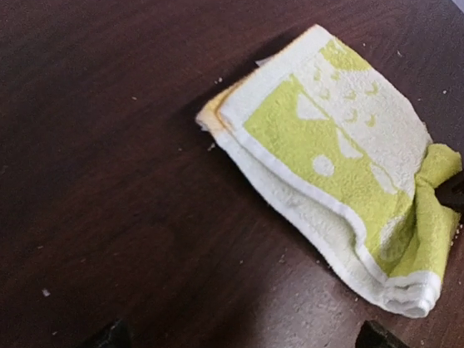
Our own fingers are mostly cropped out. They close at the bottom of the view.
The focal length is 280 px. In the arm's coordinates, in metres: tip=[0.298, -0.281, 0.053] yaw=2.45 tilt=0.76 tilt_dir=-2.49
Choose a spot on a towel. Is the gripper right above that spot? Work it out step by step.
Towel: at (331, 144)
Going straight down, the gripper lands at: (226, 323)
Error right in the image: about 0.056 m
Error up in the image: about 0.097 m
Image right, in the arm's axes = (cos(yaw), sin(yaw)) = (cos(2.45), sin(2.45)) = (-0.770, 0.638)
Image up, in the arm's axes = (-sin(yaw), cos(yaw)) = (-0.638, -0.770)
Move = error right * image right + error up * image up = 0.056 * (-0.770, 0.638) + 0.097 * (-0.638, -0.770) = (-0.105, -0.039) m
Goal = tip + move = (0.298, -0.281) + (-0.105, -0.039) = (0.193, -0.320) m
Length of the move = sqrt((-0.105)^2 + (-0.039)^2) = 0.112 m
Lined up (within 0.02 m)? 0.112 >= 0.02, so no
